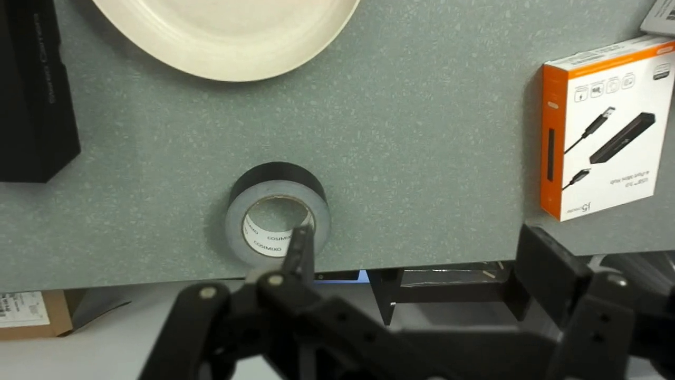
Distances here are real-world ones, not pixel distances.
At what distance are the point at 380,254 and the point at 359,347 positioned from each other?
0.453m

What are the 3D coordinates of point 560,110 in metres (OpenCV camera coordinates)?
(0.248, -0.091, 0.435)

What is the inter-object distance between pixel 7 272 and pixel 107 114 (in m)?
0.239

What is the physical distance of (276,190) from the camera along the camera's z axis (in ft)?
1.328

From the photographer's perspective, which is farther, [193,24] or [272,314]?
[193,24]

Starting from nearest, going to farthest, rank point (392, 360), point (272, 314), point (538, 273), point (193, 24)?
point (392, 360) < point (272, 314) < point (538, 273) < point (193, 24)

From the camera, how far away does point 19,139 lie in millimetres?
318

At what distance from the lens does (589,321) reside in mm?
89

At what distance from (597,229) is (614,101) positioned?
0.224 m

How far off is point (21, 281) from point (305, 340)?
1.729 ft

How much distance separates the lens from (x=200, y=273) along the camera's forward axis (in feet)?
1.629

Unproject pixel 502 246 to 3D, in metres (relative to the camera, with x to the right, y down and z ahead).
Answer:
(0.233, 0.079, 0.557)

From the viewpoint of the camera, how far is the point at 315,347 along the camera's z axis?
0.093m

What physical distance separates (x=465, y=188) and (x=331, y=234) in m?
0.183

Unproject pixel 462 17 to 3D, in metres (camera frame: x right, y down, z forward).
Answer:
(0.127, -0.181, 0.402)

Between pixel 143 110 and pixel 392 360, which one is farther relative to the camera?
pixel 143 110

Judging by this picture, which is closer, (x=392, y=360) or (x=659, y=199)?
(x=392, y=360)

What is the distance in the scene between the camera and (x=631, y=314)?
0.092 meters

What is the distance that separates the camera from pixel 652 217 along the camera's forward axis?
57.5cm

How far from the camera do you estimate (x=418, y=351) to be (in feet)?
0.261

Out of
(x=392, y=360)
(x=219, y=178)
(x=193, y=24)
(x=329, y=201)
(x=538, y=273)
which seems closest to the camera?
(x=392, y=360)

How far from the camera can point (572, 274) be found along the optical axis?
4.88 inches

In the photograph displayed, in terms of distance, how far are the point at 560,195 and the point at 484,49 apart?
0.672 ft
